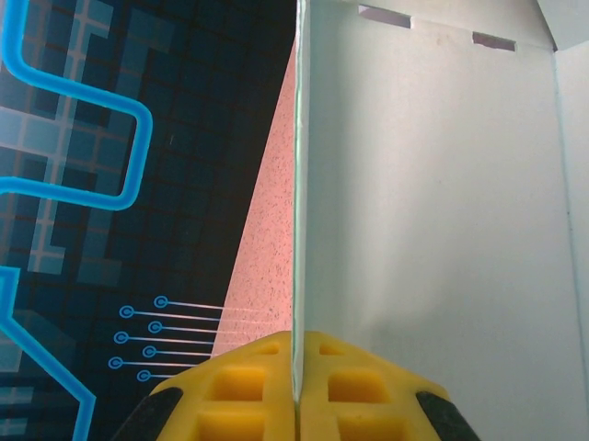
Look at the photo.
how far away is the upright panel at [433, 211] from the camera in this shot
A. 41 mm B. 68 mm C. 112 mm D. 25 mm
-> C. 112 mm
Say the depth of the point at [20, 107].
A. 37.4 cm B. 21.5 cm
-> A. 37.4 cm
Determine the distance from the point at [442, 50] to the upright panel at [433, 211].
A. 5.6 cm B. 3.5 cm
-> A. 5.6 cm
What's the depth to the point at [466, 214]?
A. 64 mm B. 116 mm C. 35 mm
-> B. 116 mm
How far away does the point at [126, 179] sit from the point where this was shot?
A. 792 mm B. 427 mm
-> B. 427 mm
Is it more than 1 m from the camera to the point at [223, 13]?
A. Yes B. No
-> B. No
